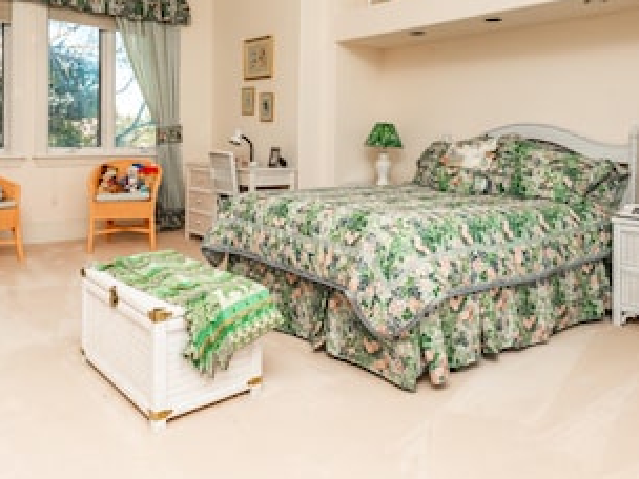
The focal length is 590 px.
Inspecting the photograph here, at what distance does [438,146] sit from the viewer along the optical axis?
4.31 metres

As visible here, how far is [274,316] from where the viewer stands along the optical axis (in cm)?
235

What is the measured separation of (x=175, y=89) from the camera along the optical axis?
579 cm

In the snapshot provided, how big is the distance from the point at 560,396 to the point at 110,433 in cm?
170

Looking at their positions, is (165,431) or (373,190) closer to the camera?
(165,431)

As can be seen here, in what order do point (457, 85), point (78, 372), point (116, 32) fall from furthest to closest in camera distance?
point (116, 32)
point (457, 85)
point (78, 372)

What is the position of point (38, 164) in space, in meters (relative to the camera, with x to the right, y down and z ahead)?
(-2.49, -0.69, 5.26)

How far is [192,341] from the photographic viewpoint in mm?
2179

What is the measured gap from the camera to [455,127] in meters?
4.52

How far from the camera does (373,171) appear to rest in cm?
522

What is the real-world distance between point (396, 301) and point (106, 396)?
3.93ft

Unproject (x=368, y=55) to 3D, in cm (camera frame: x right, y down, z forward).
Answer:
(44, -164, 503)

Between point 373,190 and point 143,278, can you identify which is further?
point 373,190

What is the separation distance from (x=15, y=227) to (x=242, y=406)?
10.1ft

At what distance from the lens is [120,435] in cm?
213

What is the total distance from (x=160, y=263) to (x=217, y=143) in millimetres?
3635

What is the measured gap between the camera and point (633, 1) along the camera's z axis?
3.19 meters

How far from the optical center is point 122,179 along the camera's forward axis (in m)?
5.13

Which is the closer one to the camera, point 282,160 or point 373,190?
point 373,190

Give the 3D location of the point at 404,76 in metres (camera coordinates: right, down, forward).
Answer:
(0.74, -1.43, 4.94)

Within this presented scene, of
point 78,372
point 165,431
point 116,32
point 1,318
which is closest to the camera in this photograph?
point 165,431

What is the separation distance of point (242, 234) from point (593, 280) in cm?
197

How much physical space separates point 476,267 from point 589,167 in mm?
1312
